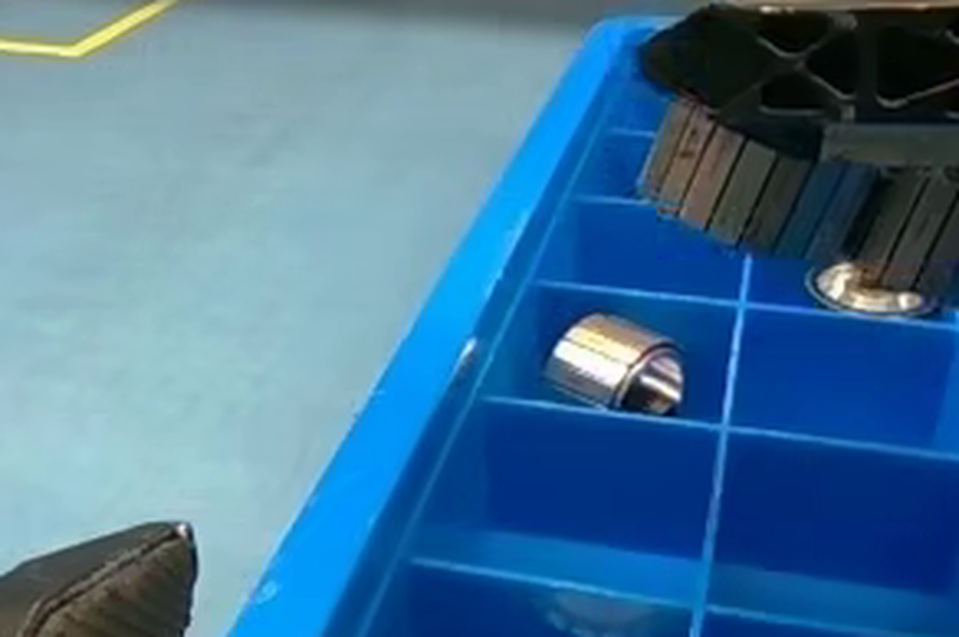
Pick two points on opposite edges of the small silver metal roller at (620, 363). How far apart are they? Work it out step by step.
Actual span ≈ 3.1 cm
Edges: (554, 350), (680, 375)
Span in pixels = √((680 − 554)² + (375 − 350)²) = 128 px
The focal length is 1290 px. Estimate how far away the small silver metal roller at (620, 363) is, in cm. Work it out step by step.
Distance from the camera = focal length × actual span ÷ span in pixels = 1290 × 3.1 ÷ 128 = 31.2 cm
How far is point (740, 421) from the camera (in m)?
0.313
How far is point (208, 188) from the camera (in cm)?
51.2
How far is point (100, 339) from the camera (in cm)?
40.5
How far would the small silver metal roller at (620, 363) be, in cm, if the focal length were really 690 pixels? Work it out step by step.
Distance from the camera = focal length × actual span ÷ span in pixels = 690 × 3.1 ÷ 128 = 16.7 cm
